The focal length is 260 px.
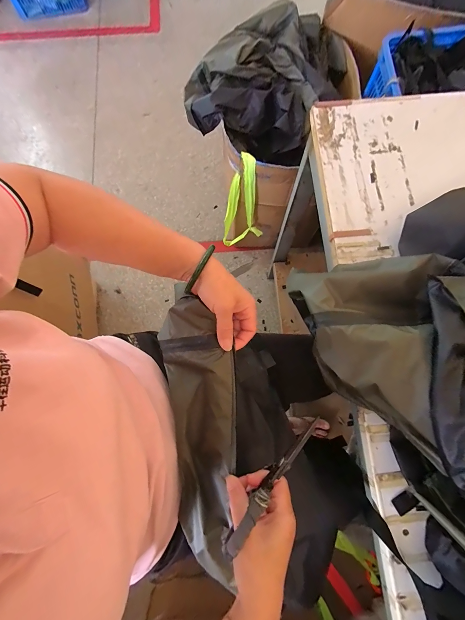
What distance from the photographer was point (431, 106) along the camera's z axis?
49.0 centimetres

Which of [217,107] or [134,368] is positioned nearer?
[134,368]

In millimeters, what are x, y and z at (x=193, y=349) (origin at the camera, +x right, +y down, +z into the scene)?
(-54, 55, 353)

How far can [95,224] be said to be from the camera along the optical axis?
290mm

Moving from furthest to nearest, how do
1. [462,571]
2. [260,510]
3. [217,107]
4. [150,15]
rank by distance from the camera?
[150,15] → [217,107] → [462,571] → [260,510]

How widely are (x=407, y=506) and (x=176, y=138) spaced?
1.63 metres

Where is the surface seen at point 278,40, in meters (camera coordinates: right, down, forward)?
(0.136, -0.807, 0.826)

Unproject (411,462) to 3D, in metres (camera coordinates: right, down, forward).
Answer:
(0.236, 0.202, 0.333)

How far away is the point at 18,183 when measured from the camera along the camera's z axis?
0.26m

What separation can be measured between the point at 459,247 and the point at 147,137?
147.5cm

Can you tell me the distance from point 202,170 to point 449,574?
1.49m

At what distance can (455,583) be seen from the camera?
28.8cm

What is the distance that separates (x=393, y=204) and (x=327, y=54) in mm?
772

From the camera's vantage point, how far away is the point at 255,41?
2.589 ft

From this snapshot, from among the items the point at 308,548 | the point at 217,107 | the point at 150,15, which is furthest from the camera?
the point at 150,15

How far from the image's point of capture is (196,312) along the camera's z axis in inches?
13.92

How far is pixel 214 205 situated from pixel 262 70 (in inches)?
21.81

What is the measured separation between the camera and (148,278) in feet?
3.93

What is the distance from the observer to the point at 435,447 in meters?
0.30

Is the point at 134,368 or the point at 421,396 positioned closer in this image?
the point at 421,396

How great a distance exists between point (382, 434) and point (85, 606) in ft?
1.21

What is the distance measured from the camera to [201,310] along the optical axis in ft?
1.15
